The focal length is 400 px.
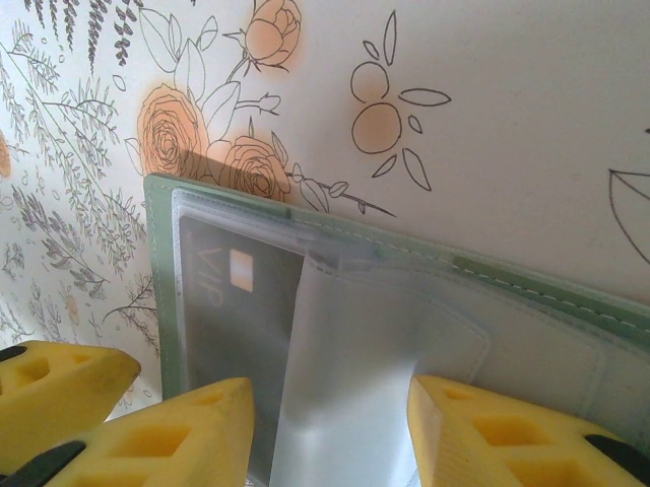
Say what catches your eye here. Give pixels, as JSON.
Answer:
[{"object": "clear sleeve page", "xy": [355, 355]}]

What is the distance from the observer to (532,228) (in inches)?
2.93

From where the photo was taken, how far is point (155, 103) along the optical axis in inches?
5.30

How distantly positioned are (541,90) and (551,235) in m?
0.026

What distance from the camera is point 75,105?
0.551ft

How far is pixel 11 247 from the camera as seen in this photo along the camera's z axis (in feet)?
0.857

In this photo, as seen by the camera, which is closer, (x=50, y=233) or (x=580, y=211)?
(x=580, y=211)

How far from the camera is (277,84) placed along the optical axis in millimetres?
102

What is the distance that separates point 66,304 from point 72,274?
2.8 centimetres

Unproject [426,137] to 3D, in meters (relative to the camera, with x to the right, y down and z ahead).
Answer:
(0.020, -0.022, 0.083)

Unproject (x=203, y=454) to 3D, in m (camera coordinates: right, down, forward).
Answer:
(-0.019, 0.032, 0.060)

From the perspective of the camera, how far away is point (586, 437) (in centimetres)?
6.2

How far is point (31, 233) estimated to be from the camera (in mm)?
233

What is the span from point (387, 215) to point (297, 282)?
0.093 ft

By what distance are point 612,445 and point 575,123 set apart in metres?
0.052

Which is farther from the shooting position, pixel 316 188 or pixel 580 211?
pixel 316 188

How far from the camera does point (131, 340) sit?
185 millimetres
